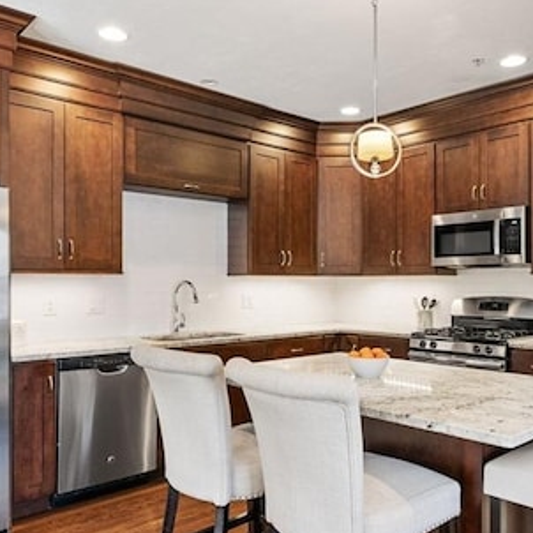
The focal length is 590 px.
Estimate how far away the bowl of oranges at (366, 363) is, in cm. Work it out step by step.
Edges: (348, 359), (389, 359)
Physical size ≈ 16.7 cm
Size in pixels = 389 − 348 = 41 px
Depth = focal length × physical size / size in pixels = 590 × 16.7 / 41 = 240.3 cm
